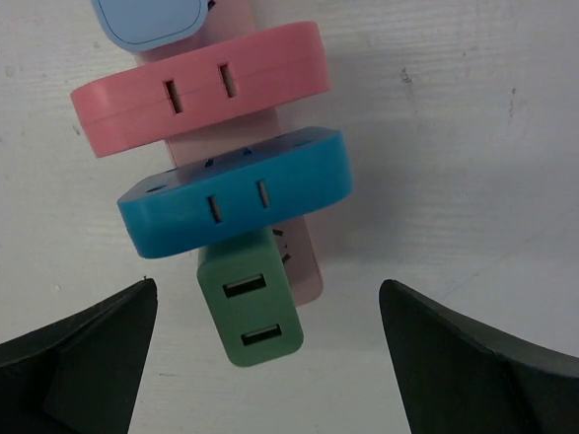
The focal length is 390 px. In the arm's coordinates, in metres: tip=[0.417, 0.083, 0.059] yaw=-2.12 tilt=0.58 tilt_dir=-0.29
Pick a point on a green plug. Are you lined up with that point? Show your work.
Green plug: pixel (242, 278)
Where the gripper would land: (267, 289)
Offset right in the picture: about -0.002 m
Offset up in the picture: about 0.017 m
Picture right, in the arm's axes = (cos(yaw), sin(yaw)) = (cos(-2.12), sin(-2.12)) = (-0.522, -0.853)
Picture up, in the arm's axes = (-sin(yaw), cos(yaw)) = (0.853, -0.522)
Move = offset right * picture right + offset up * picture up = -0.002 * (-0.522, -0.853) + 0.017 * (0.853, -0.522) = (0.016, -0.007) m
Target = tip + move = (0.417, 0.083) + (0.016, -0.007) = (0.433, 0.076) m
Length of the move = sqrt(0.016^2 + (-0.007)^2) = 0.017 m
Lined up (within 0.02 m)? 0.017 < 0.02, so yes
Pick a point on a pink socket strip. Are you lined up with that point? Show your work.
Pink socket strip: pixel (225, 81)
Where the gripper would land: (267, 289)
Offset right in the picture: about -0.003 m
Offset up in the picture: about 0.071 m
Picture right, in the arm's axes = (cos(yaw), sin(yaw)) = (cos(-2.12), sin(-2.12)) = (-0.522, -0.853)
Picture up, in the arm's axes = (-sin(yaw), cos(yaw)) = (0.853, -0.522)
Move = offset right * picture right + offset up * picture up = -0.003 * (-0.522, -0.853) + 0.071 * (0.853, -0.522) = (0.062, -0.035) m
Target = tip + move = (0.417, 0.083) + (0.062, -0.035) = (0.479, 0.048) m
Length of the move = sqrt(0.062^2 + (-0.035)^2) = 0.071 m
Lined up (within 0.02 m)? 0.071 >= 0.02, so no
